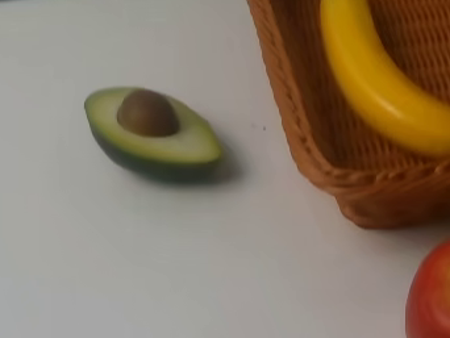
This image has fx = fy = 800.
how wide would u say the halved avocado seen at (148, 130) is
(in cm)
5.2 cm wide.
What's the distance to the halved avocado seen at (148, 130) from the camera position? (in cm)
49.5 cm from the camera.
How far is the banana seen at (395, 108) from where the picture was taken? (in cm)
Roughly 48.8 cm.
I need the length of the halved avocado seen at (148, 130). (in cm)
8.8 cm or so.
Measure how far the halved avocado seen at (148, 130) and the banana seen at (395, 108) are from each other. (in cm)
roughly 15.3 cm
